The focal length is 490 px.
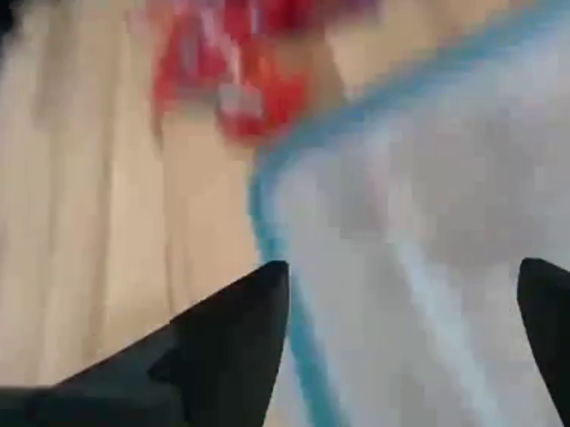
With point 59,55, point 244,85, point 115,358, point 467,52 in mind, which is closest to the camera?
point 115,358

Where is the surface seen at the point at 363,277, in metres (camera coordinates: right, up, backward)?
(0.040, -0.033, -0.247)

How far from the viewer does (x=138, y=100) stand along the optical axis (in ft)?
1.297

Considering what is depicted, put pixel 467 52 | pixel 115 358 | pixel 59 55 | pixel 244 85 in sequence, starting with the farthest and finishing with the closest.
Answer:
pixel 59 55 → pixel 244 85 → pixel 467 52 → pixel 115 358

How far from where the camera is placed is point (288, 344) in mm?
250

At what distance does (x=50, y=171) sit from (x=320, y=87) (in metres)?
0.223

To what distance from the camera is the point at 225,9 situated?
36.3 centimetres

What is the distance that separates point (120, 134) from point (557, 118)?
0.997ft

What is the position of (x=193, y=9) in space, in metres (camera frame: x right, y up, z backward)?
(-0.069, 0.157, -0.384)

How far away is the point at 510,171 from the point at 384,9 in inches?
6.18

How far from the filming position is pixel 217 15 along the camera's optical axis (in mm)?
365

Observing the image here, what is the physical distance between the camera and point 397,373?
21.9 centimetres

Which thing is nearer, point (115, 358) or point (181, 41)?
point (115, 358)

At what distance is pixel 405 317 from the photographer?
0.748 ft

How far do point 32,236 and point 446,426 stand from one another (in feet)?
1.018

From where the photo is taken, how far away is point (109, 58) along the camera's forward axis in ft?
1.441

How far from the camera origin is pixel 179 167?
13.52 inches

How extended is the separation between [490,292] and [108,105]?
328 mm

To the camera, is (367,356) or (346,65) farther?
(346,65)

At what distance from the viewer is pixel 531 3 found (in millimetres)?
273

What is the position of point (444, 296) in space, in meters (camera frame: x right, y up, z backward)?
(0.076, -0.039, -0.223)

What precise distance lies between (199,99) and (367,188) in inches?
6.28

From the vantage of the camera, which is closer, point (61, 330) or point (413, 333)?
point (413, 333)
